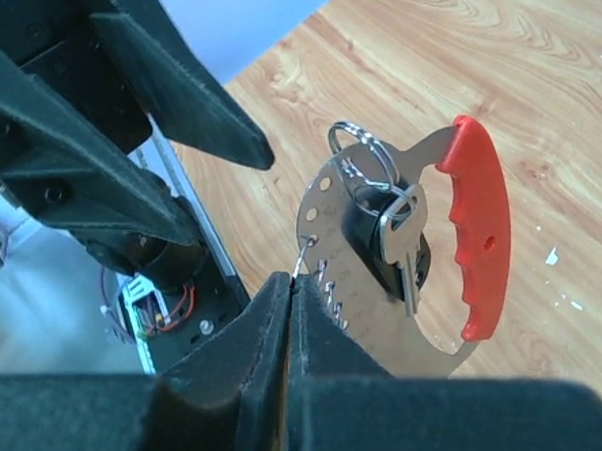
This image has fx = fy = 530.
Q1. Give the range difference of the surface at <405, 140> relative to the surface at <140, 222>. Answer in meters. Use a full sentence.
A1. The depth gap between the surface at <140, 222> and the farther surface at <405, 140> is 0.353 metres.

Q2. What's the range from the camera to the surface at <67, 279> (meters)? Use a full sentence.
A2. The surface at <67, 279> lies at roughly 0.671 metres from the camera.

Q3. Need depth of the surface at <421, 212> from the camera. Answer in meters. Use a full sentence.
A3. The distance from the camera to the surface at <421, 212> is 0.167 metres.

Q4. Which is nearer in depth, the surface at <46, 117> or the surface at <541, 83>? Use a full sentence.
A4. Between the surface at <46, 117> and the surface at <541, 83>, the one closer to the camera is the surface at <46, 117>.

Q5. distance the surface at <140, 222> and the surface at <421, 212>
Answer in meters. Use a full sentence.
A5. The surface at <140, 222> and the surface at <421, 212> sit about 0.091 metres from each other.

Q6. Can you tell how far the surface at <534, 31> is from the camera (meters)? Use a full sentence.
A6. The camera is separated from the surface at <534, 31> by 0.519 metres.

